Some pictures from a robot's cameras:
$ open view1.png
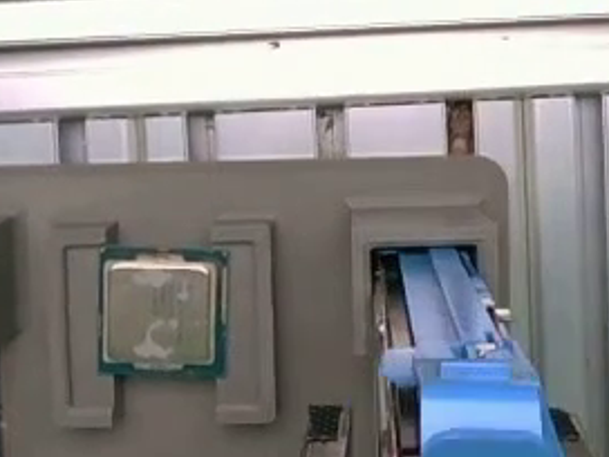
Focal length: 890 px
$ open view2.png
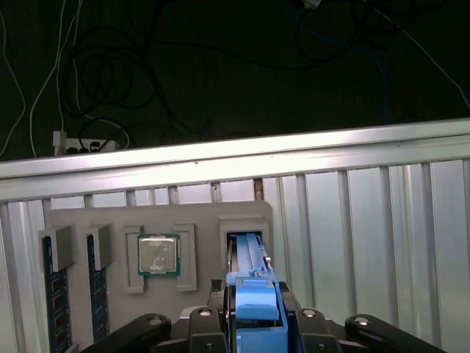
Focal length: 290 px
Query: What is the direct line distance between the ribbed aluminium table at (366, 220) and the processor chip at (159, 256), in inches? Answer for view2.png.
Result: 7.6 inches.
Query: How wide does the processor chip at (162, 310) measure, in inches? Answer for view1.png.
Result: 1.4 inches.
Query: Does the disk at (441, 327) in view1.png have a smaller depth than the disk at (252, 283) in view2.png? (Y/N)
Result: N.
